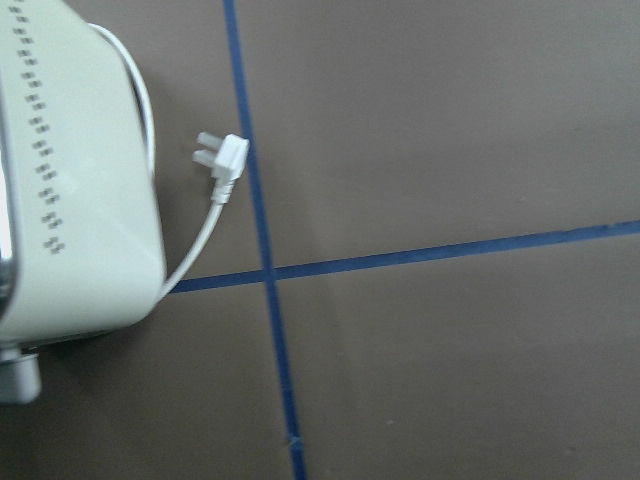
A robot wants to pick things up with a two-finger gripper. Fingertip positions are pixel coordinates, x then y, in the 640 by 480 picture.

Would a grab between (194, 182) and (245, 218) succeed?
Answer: Yes

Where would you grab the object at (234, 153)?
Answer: [[203, 182], [242, 200]]

